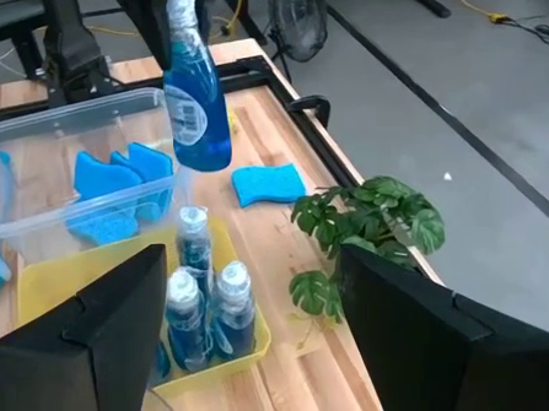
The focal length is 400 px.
A stop to keep the plant located at [388, 220] from being shoved away by the gripper should go on which side of the plant located at [388, 220], right or left, in the camera's view?
a. left
b. right
=> b.
Were the plant located at [388, 220] swapped with the bottle located at [192, 84], would the plant located at [388, 220] move toward the left side of the frame?
a. no
b. yes
=> b.
A horizontal line sweeps up the photo from the bottom edge. Which of the bottle located at [192, 84] or the plant located at [388, 220] does it touch first?
a. the bottle
b. the plant
=> b.
